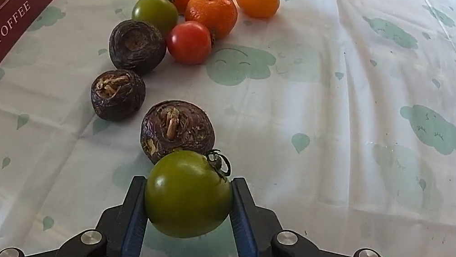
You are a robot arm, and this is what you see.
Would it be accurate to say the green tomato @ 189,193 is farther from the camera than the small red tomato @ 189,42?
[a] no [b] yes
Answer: a
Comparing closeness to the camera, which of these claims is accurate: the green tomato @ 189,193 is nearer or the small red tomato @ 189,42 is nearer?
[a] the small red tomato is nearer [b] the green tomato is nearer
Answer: b
